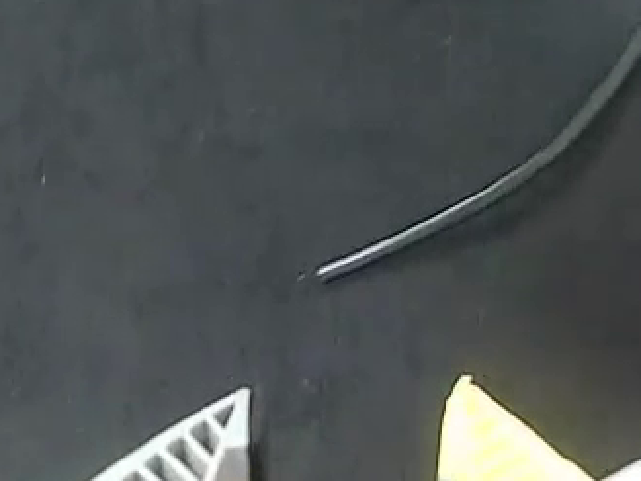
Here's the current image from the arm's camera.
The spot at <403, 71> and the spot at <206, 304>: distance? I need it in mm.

81 millimetres

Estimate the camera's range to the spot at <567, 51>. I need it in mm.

237 millimetres

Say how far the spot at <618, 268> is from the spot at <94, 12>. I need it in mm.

156 millimetres

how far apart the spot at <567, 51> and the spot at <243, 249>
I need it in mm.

100 millimetres

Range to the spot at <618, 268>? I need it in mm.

226 millimetres

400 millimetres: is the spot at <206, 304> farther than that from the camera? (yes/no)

no

